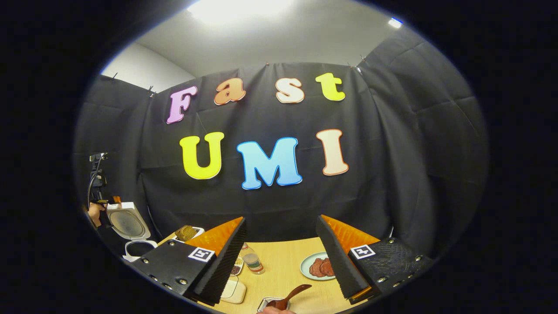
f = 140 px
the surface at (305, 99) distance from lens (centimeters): 81.9
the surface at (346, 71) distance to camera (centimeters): 89.1
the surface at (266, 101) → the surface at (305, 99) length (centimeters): 25.4
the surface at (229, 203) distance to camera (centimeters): 71.2
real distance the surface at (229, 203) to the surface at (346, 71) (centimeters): 146.5
